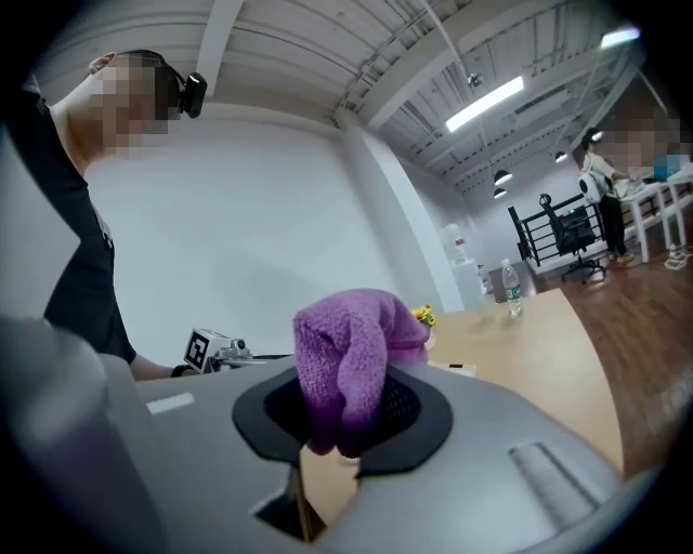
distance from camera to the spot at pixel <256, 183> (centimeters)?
85
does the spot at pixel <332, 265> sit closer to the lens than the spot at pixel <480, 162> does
yes
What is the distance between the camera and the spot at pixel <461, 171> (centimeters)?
359
